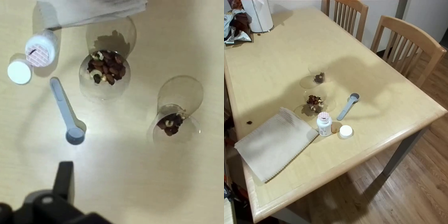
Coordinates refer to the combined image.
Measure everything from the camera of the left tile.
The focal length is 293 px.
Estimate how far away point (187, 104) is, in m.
0.59
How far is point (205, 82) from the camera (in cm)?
56.7
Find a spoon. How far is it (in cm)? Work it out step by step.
Location: (63, 104)
Edges: (57, 79), (78, 144)
Apparent size = sqrt((78 - 57)^2 + (144 - 79)^2) = 68 px
Real size: about 14.2 cm
Depth = focal length * real size / apparent size = 293 * 14.2 / 68 = 61.2 cm
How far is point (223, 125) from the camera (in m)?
0.61
